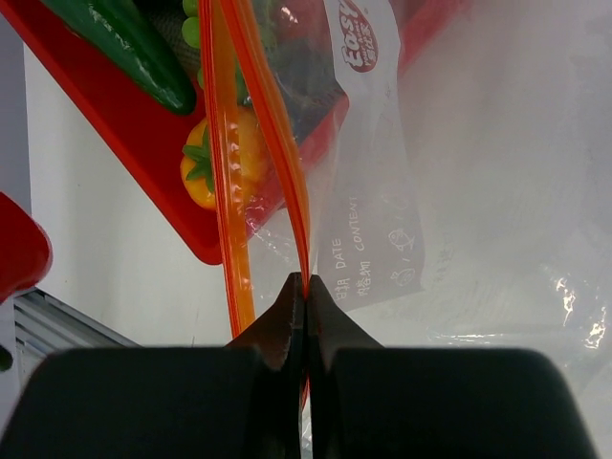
Q: In terms of distance to the camera, which is greater: the surface at (455, 82) or the surface at (128, 256)?
A. the surface at (128, 256) B. the surface at (455, 82)
A: A.
Q: From this vantage point, how far off is the surface at (581, 207)?
A. 158 millimeters B. 236 millimeters C. 351 millimeters D. 523 millimeters
A: B.
Q: Tell me how far into the scene the surface at (462, 331) sits, measured from the camera.
A. 524 millimeters B. 285 millimeters C. 966 millimeters
A: B.
Q: What's the distance to the surface at (142, 56) from the camera position?
A. 632 millimeters B. 414 millimeters C. 966 millimeters D. 271 millimeters
A: D.
Q: What depth does the camera see the surface at (586, 275) at?
A. 243 millimeters B. 392 millimeters C. 151 millimeters D. 93 millimeters
A: A.
